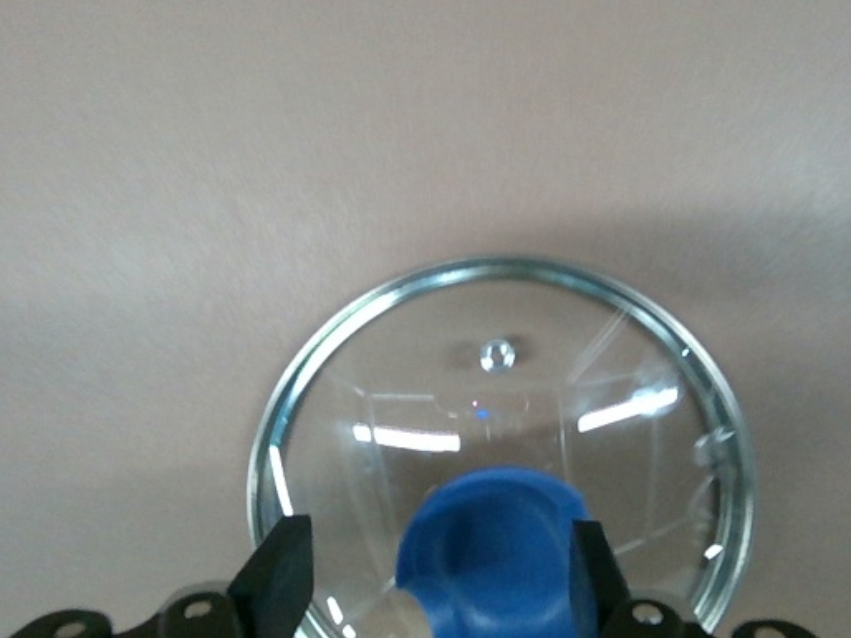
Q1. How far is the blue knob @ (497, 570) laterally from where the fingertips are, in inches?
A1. 0.6 inches to the right

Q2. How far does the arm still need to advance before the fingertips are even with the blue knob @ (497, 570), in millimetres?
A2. 8 millimetres

